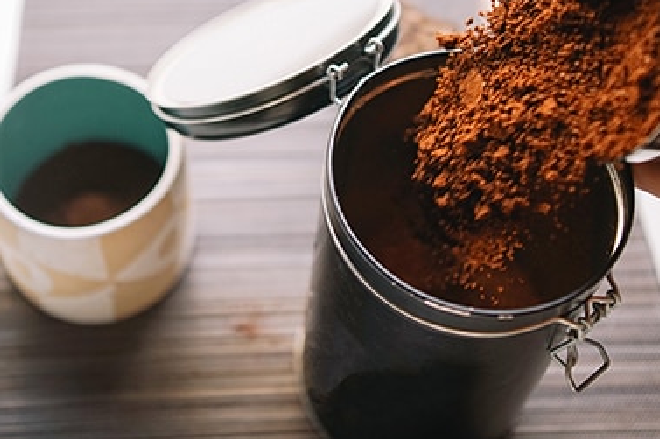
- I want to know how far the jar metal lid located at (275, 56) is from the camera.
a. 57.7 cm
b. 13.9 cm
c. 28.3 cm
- a
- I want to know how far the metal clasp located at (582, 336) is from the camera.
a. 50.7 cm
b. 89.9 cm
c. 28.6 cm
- a
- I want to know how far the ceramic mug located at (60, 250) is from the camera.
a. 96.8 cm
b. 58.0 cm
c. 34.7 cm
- b
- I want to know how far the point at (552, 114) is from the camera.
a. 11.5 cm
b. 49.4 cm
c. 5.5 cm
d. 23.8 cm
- b
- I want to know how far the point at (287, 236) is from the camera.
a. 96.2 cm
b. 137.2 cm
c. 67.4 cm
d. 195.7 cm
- c
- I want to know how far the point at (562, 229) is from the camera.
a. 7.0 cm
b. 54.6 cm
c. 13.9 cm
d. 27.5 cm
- b
